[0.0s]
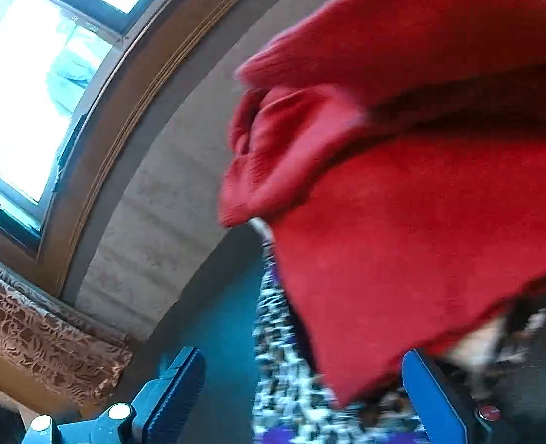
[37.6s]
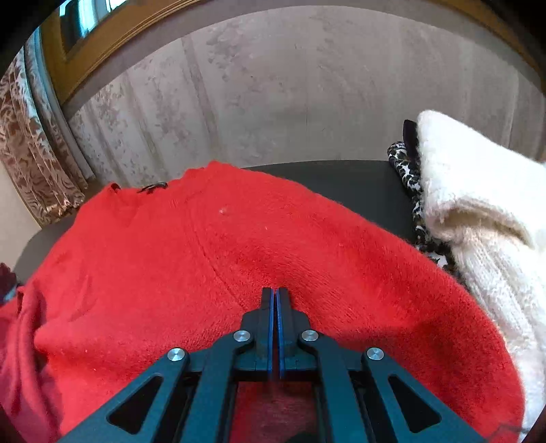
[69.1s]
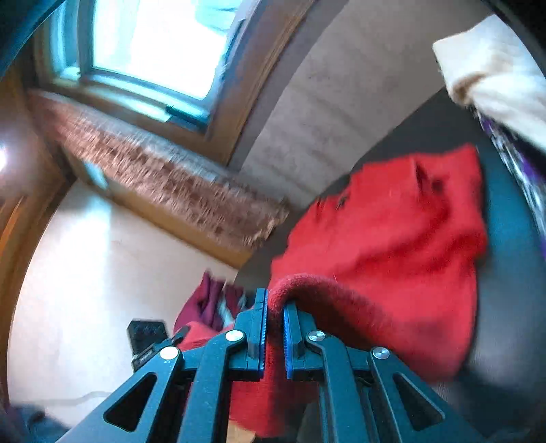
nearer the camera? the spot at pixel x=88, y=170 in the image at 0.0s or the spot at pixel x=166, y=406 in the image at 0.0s The spot at pixel x=166, y=406 in the image at 0.0s.
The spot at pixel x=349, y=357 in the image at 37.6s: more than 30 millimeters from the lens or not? Yep.
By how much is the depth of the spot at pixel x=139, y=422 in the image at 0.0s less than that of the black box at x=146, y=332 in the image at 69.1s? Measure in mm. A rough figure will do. 159 millimeters.
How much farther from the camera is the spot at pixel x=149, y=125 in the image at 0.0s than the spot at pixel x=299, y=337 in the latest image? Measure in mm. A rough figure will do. 688 millimeters.
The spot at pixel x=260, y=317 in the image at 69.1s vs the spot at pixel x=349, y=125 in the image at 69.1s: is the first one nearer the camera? Yep.
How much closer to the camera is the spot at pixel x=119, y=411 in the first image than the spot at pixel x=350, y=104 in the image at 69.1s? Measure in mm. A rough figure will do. 411 millimeters.
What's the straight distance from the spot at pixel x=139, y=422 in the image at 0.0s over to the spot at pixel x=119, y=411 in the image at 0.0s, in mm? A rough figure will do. 7 millimeters.
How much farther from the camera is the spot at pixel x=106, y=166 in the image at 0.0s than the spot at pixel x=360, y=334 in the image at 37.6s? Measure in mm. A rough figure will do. 681 millimeters.
